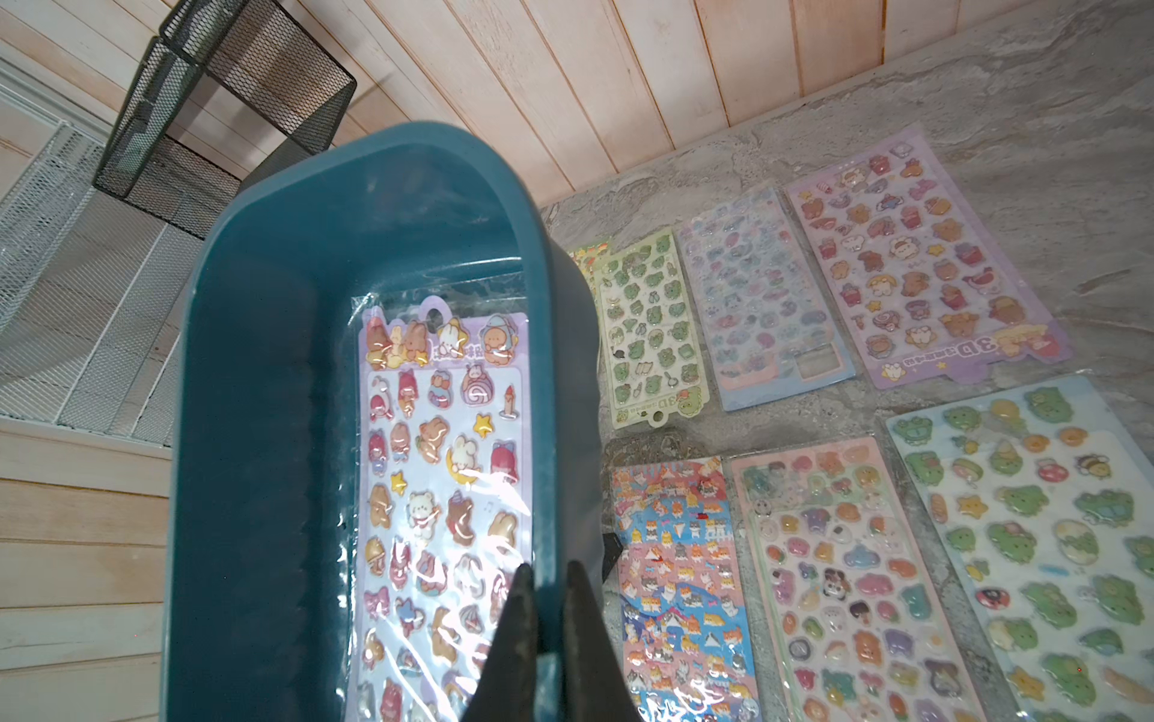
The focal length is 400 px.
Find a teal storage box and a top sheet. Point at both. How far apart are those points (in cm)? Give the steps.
Teal storage box: at (354, 212), depth ≈ 14.9 cm
Top sheet: at (939, 307), depth ≈ 28.1 cm
Offset in the image plane ≈ 34.4 cm
Depth offset = 28.1 - 14.9 = 13.2 cm
Straight-line distance = sqrt(offset in the image plane^2 + depth offset^2) = sqrt(34.4^2 + 13.2^2) = 36.8 cm
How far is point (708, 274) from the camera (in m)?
0.396
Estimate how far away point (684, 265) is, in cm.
41.8
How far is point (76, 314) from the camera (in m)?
0.570
